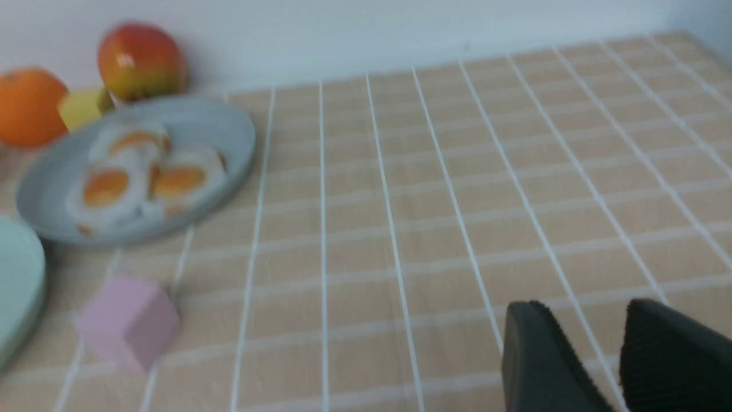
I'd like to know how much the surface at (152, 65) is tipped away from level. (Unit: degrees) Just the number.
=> 68
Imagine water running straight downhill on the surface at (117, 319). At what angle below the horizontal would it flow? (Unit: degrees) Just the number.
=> 1
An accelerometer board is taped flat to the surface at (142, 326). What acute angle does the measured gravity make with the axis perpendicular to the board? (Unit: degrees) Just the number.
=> 88
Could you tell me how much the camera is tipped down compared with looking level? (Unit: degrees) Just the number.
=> 40
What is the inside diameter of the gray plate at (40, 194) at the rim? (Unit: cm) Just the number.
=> 17.6
